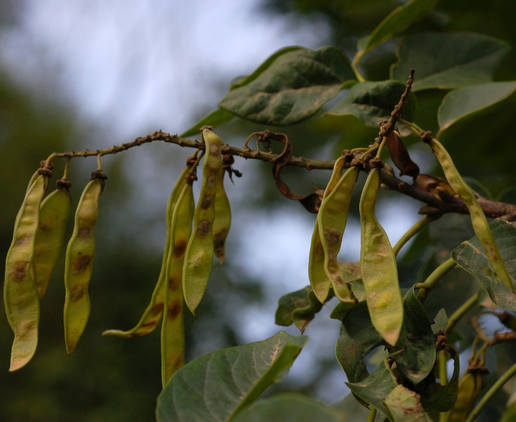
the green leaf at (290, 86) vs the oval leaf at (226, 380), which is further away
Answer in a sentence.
Out of the green leaf at (290, 86) and the oval leaf at (226, 380), the one further from the camera is the green leaf.

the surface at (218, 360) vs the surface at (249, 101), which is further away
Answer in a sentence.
Out of the surface at (218, 360) and the surface at (249, 101), the one further from the camera is the surface at (249, 101).

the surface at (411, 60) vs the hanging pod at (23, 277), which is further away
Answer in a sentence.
Out of the surface at (411, 60) and the hanging pod at (23, 277), the one further from the camera is the surface at (411, 60).

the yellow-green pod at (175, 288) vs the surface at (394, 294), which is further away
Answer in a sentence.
Out of the yellow-green pod at (175, 288) and the surface at (394, 294), the one further from the camera is the yellow-green pod at (175, 288).

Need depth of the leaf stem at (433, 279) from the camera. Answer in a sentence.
Seen from the camera, the leaf stem at (433, 279) lies at a depth of 29.0 centimeters.

